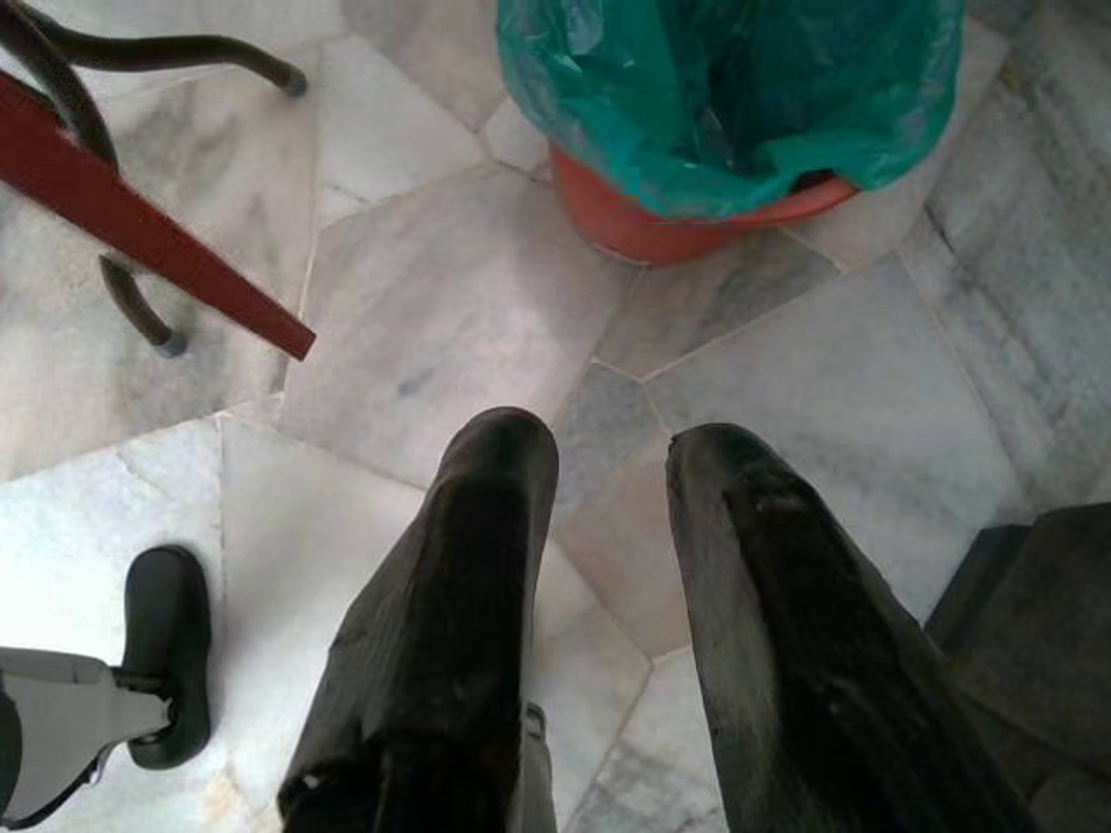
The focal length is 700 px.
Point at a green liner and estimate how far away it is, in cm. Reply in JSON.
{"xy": [729, 89], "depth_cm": 62.1}
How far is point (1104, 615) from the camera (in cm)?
47.9
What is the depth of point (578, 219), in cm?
63.0
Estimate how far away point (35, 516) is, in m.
0.634
